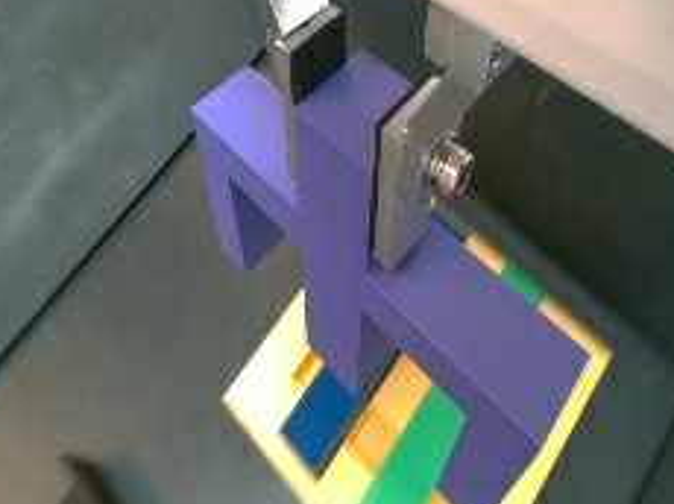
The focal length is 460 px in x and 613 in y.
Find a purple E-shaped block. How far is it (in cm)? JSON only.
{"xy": [514, 373], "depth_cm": 13.4}
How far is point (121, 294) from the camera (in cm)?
49.7
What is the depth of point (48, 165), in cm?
48.4
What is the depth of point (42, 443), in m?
0.46
